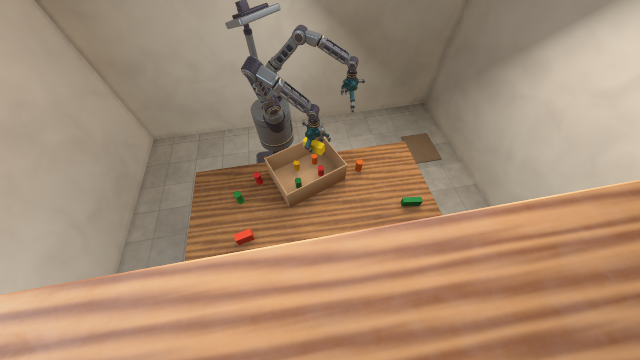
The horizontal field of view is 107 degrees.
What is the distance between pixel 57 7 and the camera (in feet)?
6.988

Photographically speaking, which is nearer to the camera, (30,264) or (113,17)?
(30,264)

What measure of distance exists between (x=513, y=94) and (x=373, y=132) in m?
1.631

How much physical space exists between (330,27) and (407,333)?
9.908 feet

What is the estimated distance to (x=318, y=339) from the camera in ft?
1.185

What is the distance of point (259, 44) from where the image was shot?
269.0cm

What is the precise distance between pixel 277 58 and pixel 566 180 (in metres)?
2.593

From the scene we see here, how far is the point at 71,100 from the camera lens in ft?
7.443

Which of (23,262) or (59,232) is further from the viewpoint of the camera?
(59,232)

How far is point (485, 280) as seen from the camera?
40.4 cm

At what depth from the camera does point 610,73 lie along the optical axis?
1.619 m

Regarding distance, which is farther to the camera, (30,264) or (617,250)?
(30,264)

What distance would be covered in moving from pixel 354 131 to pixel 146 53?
8.684ft

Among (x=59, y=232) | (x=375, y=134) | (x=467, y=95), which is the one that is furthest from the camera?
(x=375, y=134)

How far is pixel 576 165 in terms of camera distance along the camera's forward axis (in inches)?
74.82

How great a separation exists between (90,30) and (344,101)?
2.886m

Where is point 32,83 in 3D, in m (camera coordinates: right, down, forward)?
(-2.337, -0.784, 1.941)

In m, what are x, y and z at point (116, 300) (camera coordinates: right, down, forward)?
(-0.336, 0.199, 0.395)

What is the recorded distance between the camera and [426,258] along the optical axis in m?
0.425

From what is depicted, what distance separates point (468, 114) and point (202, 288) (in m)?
3.413

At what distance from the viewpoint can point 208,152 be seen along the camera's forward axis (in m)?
3.360

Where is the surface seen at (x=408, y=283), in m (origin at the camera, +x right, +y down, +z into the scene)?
(0.149, 0.175, 0.403)

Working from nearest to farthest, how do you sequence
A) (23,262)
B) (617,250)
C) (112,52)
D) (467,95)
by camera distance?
(617,250)
(23,262)
(112,52)
(467,95)
